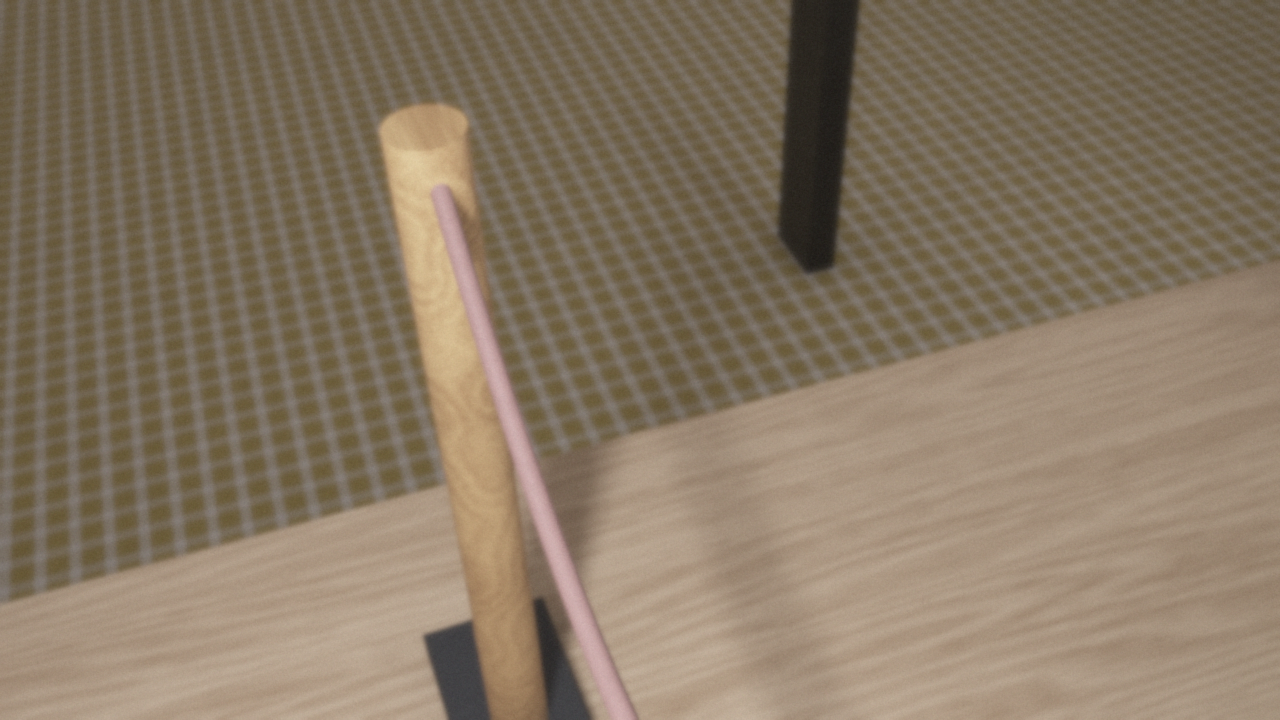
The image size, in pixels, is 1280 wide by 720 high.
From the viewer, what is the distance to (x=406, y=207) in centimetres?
32.4

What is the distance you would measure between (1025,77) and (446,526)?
1.986 meters

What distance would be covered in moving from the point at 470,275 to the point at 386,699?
27.4cm

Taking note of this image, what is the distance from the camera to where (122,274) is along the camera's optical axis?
1.944 metres

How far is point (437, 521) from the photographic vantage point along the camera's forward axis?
59.7 centimetres

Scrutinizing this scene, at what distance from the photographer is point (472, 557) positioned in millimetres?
418

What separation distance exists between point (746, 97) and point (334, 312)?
2.858 feet

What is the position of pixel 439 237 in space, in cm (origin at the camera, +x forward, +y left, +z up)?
(32.9, 5.2, 3.2)

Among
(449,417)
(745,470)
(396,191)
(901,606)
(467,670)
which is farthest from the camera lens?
(745,470)

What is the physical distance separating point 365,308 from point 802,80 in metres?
0.714

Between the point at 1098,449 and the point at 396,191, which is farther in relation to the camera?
the point at 1098,449

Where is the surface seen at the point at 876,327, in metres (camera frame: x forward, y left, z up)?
(1.806, -0.339, 0.047)

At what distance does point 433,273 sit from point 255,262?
171.4cm

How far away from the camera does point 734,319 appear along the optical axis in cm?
182.7

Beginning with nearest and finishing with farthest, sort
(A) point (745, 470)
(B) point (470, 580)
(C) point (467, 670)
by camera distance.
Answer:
(B) point (470, 580) < (C) point (467, 670) < (A) point (745, 470)

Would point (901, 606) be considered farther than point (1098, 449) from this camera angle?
No

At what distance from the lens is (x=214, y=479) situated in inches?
63.74

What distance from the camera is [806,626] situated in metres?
0.547

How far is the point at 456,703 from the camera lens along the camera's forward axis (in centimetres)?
50.6

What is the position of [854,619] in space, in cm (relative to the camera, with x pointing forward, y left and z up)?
(54.9, -9.3, -11.3)

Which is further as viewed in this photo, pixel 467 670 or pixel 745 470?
pixel 745 470

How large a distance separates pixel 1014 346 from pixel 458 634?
33.8cm

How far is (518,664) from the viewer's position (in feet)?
1.507
